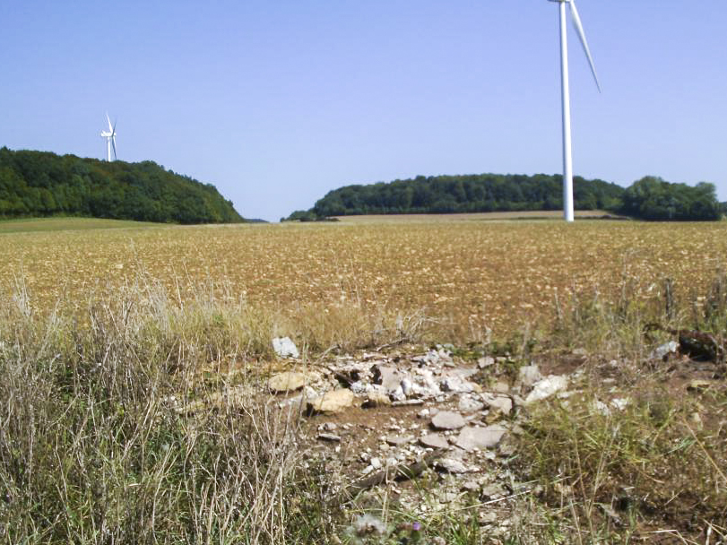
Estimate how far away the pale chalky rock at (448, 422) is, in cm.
485.9
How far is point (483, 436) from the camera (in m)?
4.54
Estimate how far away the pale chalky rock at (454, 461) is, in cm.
421.5
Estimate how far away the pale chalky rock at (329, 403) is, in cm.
526.6
